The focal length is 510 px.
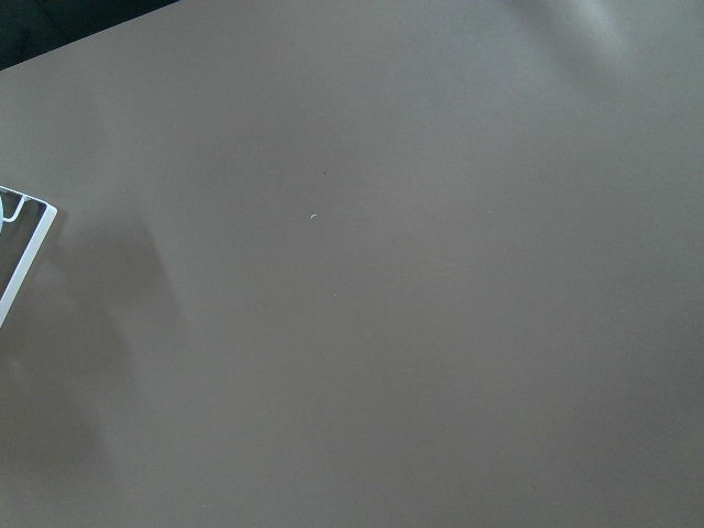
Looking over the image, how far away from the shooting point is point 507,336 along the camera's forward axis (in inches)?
17.28

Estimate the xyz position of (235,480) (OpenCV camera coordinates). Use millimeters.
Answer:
(-94, 172, 413)

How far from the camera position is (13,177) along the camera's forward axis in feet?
1.556

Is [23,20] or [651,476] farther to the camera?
[23,20]

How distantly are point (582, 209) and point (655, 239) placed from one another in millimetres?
69

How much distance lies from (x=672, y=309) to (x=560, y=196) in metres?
0.137

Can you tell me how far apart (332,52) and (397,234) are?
0.197m

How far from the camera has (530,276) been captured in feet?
1.480

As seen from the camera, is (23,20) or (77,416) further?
(23,20)

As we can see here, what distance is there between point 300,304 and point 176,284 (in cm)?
11.1

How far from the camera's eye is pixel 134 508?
0.408 m

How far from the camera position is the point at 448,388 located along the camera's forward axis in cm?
42.9

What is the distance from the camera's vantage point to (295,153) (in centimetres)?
47.9

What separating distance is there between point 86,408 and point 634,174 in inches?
20.73

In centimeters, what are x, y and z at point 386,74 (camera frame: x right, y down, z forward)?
(3.3, -18.8, 49.8)

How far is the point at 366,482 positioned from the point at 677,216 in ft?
1.190

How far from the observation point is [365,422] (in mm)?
423

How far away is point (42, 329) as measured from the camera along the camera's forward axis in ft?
1.450

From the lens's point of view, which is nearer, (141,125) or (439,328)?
(439,328)

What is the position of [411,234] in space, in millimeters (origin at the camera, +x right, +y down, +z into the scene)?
(53, -29, 460)

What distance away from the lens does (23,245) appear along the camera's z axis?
453mm
